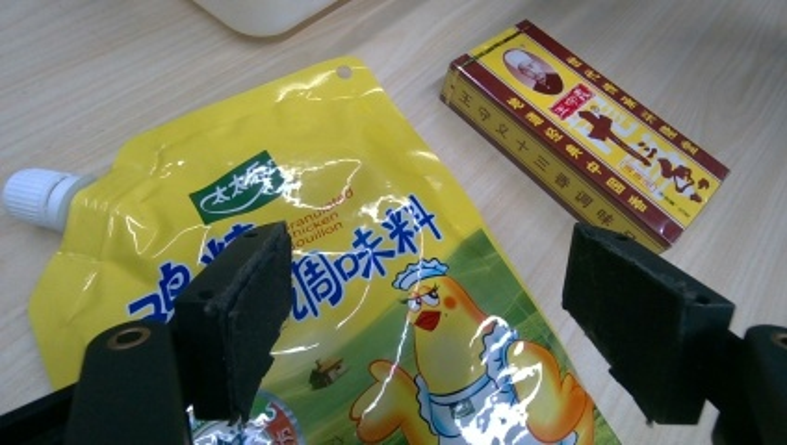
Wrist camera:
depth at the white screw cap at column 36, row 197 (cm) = 13.3
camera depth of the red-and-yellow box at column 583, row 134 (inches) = 6.8
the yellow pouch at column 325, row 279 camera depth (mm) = 134
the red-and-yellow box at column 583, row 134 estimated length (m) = 0.119
